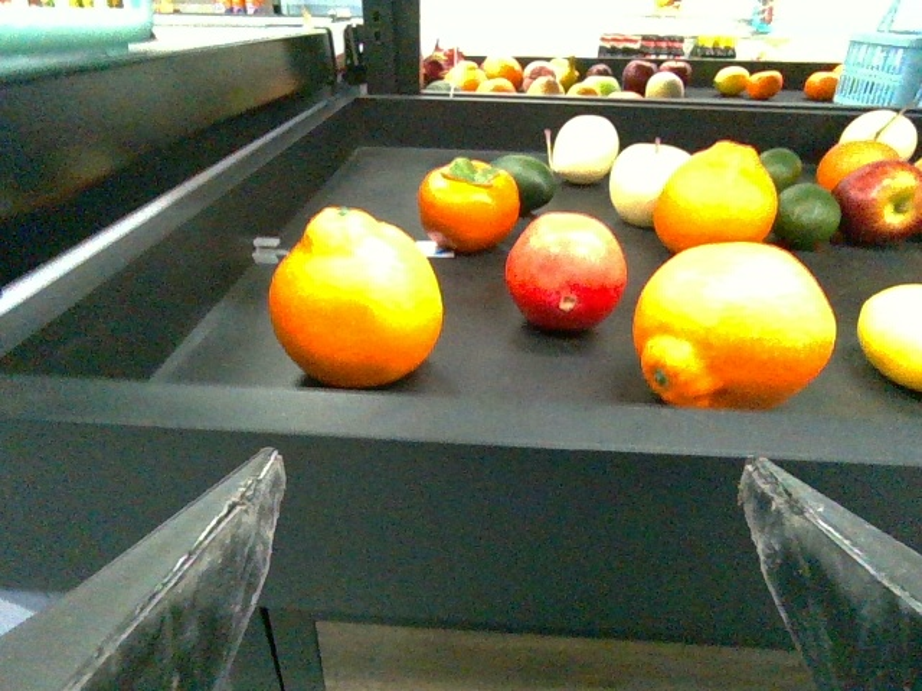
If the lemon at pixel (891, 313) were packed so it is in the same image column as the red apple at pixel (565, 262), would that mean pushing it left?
yes
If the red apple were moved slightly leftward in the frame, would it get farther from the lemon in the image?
yes
